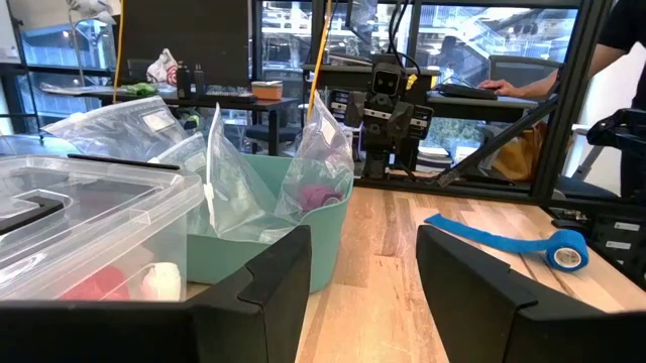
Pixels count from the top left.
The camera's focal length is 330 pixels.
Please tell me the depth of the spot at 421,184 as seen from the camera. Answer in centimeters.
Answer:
79.9 centimeters
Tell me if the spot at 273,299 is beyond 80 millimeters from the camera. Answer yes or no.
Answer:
No
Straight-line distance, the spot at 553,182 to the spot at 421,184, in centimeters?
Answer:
29.2 centimeters
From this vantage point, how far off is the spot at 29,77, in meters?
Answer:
3.586 meters
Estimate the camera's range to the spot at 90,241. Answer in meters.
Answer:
0.184 meters
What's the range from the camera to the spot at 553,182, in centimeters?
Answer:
73.7 centimeters
